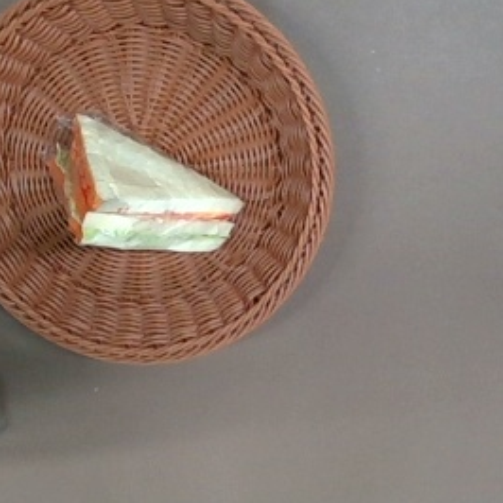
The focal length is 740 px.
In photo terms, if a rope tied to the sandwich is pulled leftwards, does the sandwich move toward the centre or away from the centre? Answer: away from the centre
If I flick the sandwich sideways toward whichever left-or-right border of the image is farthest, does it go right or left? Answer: right
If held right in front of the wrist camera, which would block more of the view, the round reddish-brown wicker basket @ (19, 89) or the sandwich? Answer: the round reddish-brown wicker basket
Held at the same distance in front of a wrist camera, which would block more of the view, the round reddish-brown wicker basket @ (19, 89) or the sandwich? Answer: the round reddish-brown wicker basket
